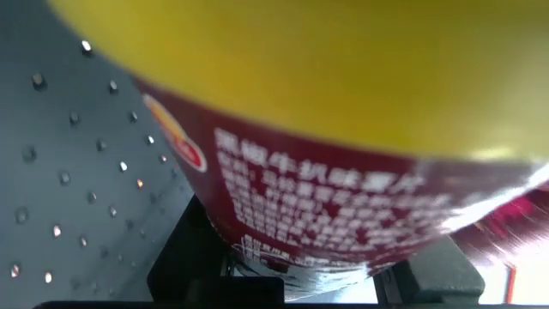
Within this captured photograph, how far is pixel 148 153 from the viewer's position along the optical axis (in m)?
0.195

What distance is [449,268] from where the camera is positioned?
0.073 m

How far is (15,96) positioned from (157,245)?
0.588 ft

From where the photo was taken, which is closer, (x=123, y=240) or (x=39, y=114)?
(x=39, y=114)

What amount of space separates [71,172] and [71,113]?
3.4 centimetres

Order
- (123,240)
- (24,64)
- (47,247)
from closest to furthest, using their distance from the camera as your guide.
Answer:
1. (24,64)
2. (47,247)
3. (123,240)

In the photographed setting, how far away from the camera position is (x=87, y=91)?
0.461 feet

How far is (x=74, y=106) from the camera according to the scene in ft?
0.454

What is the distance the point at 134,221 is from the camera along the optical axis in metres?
0.215

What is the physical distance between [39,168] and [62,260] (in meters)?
0.068

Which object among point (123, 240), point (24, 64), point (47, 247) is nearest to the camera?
point (24, 64)

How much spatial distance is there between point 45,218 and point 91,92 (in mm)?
72

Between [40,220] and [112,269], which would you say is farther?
[112,269]

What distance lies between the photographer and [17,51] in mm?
112

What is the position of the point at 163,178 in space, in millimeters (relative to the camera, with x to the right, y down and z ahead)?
(-87, 16, 222)

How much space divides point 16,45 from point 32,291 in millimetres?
136

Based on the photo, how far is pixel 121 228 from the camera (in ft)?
0.675

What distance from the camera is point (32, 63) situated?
11.7 cm

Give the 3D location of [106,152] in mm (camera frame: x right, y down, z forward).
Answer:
(-98, -4, 165)

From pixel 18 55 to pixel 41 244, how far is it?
3.94 inches

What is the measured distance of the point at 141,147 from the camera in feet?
0.615

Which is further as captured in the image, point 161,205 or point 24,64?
point 161,205

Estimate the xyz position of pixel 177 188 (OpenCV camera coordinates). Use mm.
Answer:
(-84, 26, 247)
